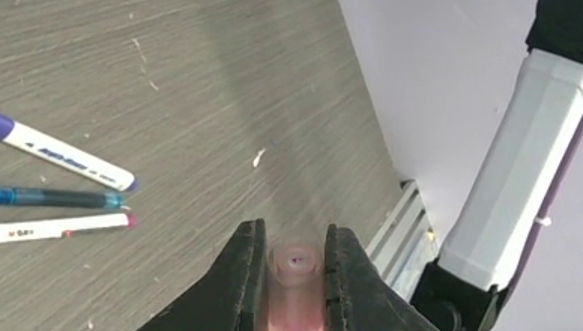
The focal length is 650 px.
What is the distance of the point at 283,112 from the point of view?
0.607 meters

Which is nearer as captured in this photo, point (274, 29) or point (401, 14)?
point (274, 29)

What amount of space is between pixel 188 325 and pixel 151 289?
1.140ft

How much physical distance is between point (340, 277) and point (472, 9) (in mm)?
704

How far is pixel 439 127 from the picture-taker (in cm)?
81.5

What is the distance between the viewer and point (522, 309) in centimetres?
85.2

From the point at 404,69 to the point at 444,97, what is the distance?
5.9 centimetres

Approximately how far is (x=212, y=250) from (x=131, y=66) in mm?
144

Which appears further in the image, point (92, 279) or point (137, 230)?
point (137, 230)

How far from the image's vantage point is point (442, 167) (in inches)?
32.86

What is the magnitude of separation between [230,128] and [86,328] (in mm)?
213

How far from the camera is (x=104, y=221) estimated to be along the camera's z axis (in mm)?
386

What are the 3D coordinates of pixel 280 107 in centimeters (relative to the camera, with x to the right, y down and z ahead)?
(-1.0, -5.4, 60.5)

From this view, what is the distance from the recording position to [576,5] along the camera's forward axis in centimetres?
49.0

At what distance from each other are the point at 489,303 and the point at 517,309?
37.4 cm

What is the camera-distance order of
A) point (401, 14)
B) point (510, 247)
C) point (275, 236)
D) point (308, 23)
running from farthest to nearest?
point (401, 14), point (308, 23), point (275, 236), point (510, 247)

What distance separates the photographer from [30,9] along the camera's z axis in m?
0.379

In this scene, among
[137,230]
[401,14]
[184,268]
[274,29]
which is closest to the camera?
[137,230]

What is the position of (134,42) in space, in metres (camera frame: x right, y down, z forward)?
(-0.109, -0.085, 0.451)

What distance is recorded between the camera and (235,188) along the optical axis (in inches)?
20.46

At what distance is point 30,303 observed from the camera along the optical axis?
0.341m

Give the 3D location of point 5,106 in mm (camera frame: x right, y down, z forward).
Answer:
(-155, -32, 352)

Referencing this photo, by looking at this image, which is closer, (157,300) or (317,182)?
(157,300)
